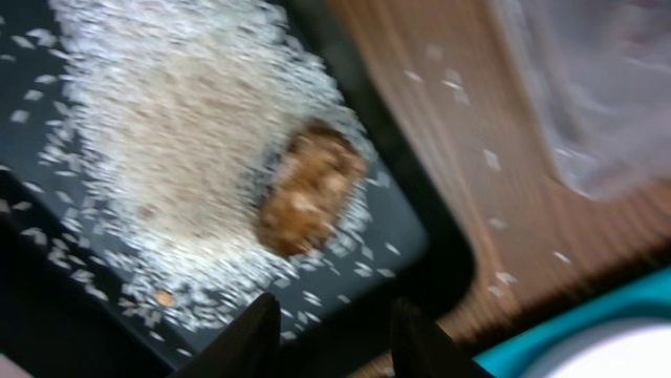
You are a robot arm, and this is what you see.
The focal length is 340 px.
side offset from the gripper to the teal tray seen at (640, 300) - right: 20 centimetres
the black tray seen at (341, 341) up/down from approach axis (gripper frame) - down: 9 centimetres
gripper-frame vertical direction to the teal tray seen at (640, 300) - down
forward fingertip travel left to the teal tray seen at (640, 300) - 9 centimetres
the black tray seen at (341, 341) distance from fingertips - 11 centimetres
